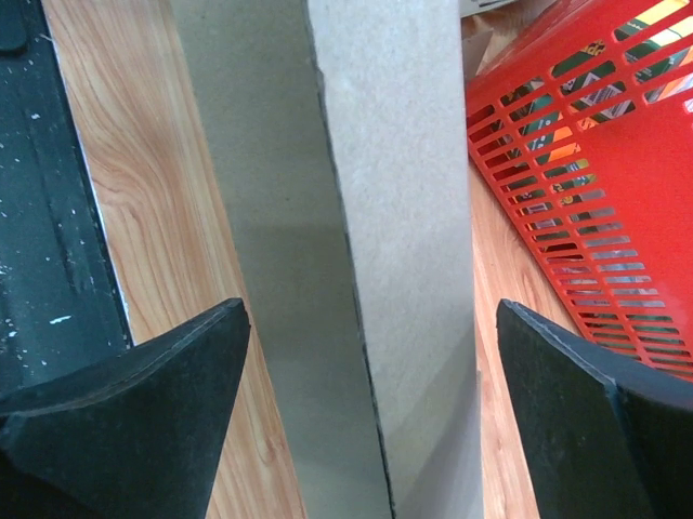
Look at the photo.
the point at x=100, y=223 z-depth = 0.264 m
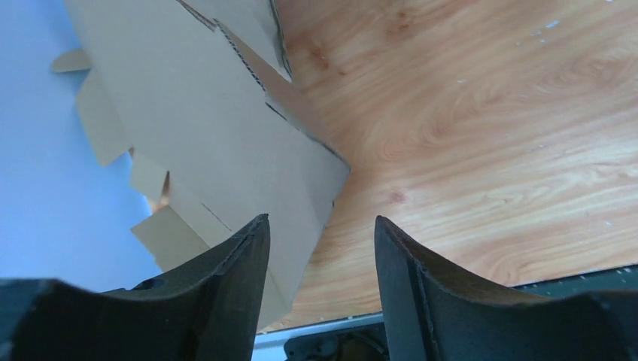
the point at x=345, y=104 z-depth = 0.342 m
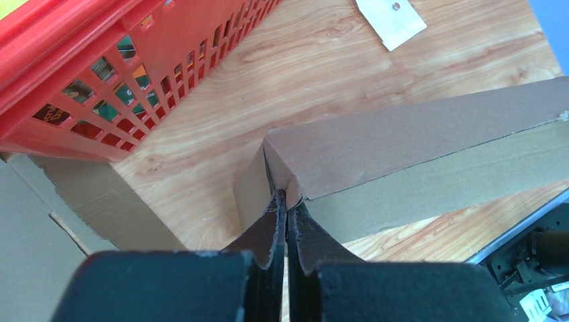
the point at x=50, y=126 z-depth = 0.132 m
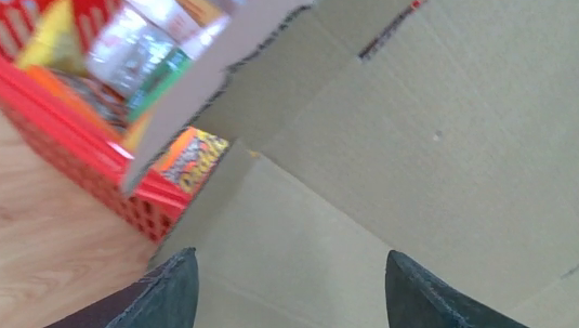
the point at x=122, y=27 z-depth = 0.425 m
